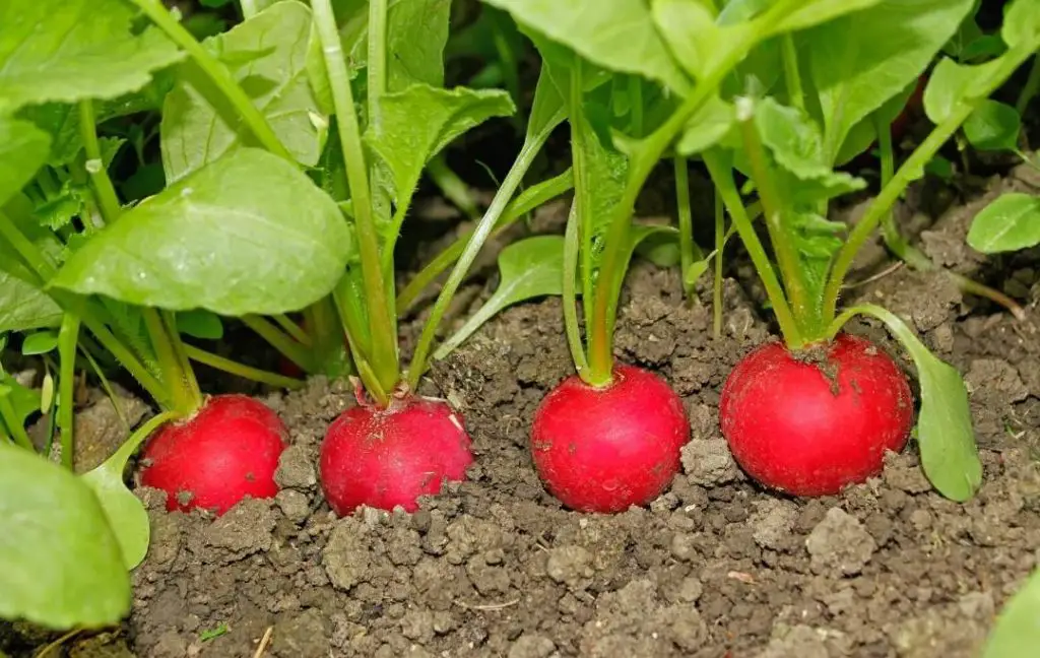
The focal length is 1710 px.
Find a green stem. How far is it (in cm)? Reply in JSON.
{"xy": [472, 253], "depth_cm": 31.8}
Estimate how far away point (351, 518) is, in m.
0.31
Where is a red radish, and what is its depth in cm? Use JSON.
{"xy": [815, 414], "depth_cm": 29.1}
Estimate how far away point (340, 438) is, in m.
0.32
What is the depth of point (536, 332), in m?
0.34
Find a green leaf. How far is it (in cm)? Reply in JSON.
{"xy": [219, 244], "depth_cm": 27.2}
